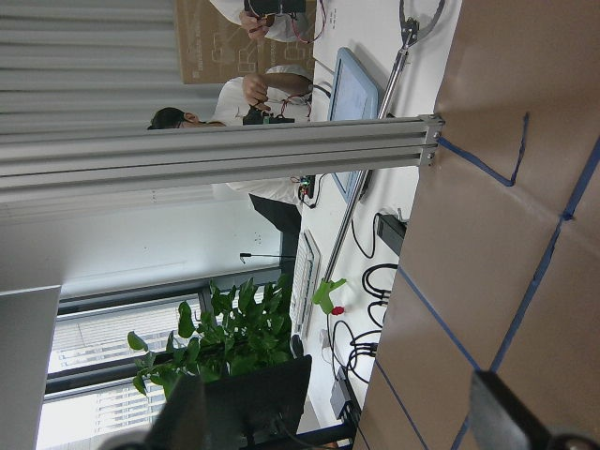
> Do you think point (349,402) or point (466,417) is closer to the camera?
Pretty sure it's point (466,417).
> What's the camera's distance to point (517,104) in centimetres?
Approximately 46.0 centimetres.
> how far is point (517,104) from point (225,38) in real life
In centimetres, please.
That's roughly 260.2 centimetres.
> Give an estimate of the distance between point (466,417) and point (502,112). In centimetres, please.
About 41.6 centimetres, straight-line.
> Estimate how far point (360,254) lies from point (349,402) in the physical scene. In centimetres, please.
About 43.6 centimetres.
> How far is point (427,249) from where the picture was taken in centimetres?
Maybe 65.3 centimetres.
